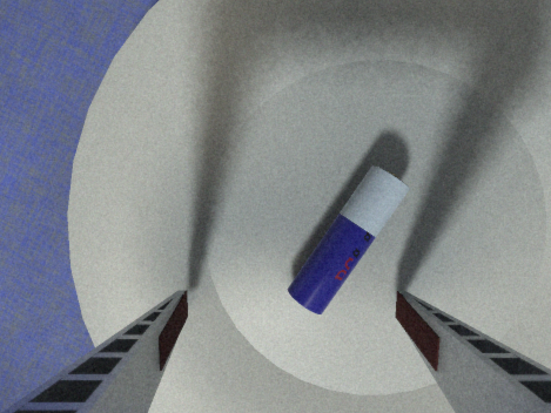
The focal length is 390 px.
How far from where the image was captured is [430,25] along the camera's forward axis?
0.161m

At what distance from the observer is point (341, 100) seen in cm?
16.9

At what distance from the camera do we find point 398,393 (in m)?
0.180

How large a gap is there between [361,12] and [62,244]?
17.0 cm

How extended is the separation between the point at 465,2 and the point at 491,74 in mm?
31

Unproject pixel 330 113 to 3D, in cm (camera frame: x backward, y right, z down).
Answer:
(-17.0, 2.4, -4.1)

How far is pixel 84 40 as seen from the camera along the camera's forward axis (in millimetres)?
174

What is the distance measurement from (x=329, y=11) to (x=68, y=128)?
0.417 ft

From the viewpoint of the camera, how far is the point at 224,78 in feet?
0.538

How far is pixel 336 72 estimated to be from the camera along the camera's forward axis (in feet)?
0.551

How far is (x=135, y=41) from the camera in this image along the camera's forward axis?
0.511 feet

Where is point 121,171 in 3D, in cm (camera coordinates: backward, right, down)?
(-16.4, -6.6, -1.5)

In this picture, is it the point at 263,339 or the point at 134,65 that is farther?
the point at 263,339

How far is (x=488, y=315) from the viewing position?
176mm

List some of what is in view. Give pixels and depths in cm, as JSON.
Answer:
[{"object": "plate", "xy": [276, 158], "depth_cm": 17.2}, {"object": "battery", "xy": [348, 239], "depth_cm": 15.6}]

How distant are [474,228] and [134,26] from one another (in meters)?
0.176
